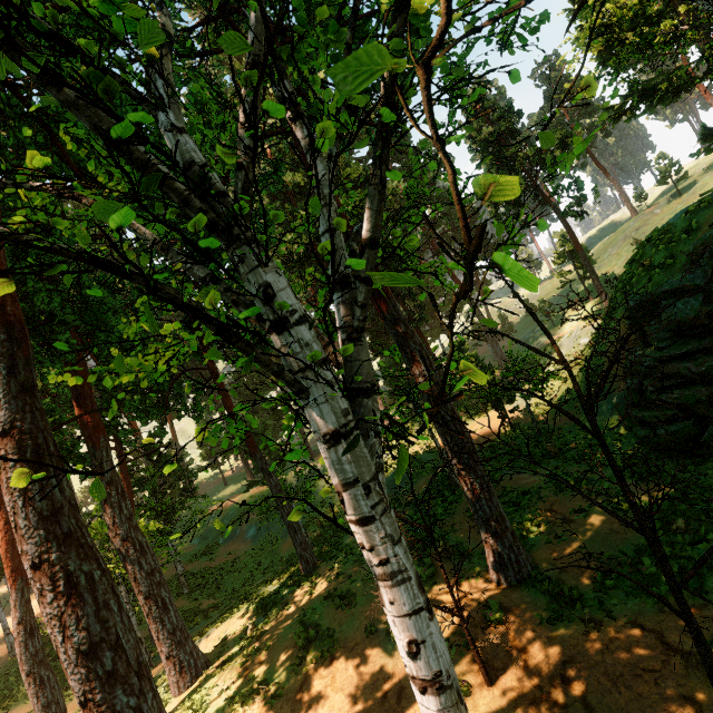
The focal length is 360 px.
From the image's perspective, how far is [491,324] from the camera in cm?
445

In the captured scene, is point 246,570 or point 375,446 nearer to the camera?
point 375,446

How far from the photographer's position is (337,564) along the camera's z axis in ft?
48.8

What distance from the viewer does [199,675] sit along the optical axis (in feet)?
40.8

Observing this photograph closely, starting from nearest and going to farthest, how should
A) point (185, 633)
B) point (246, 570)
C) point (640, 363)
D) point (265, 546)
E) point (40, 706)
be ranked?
point (640, 363), point (40, 706), point (185, 633), point (246, 570), point (265, 546)

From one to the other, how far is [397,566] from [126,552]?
1310 centimetres

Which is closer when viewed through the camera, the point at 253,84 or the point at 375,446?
the point at 253,84

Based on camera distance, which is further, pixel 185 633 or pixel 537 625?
pixel 185 633

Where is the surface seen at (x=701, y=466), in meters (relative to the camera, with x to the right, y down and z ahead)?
(11.67, 3.71, 12.06)

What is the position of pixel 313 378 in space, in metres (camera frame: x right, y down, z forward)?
(-0.51, 0.26, 4.20)

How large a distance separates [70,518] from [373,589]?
939cm

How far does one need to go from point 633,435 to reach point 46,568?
777 inches

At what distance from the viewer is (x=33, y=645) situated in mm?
10445

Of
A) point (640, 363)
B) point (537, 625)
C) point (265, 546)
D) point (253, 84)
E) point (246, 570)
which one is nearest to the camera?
point (253, 84)

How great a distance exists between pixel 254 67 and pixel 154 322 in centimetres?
369

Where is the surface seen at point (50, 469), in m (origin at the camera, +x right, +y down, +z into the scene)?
(-5.88, 2.17, 6.86)

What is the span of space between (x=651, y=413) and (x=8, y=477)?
61.4 feet

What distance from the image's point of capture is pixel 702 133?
2417 centimetres

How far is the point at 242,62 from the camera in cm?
4262

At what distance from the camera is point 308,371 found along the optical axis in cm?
421

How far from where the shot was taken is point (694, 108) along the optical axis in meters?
79.4

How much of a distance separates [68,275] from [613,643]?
12417mm

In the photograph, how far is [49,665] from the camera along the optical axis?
10.6 m
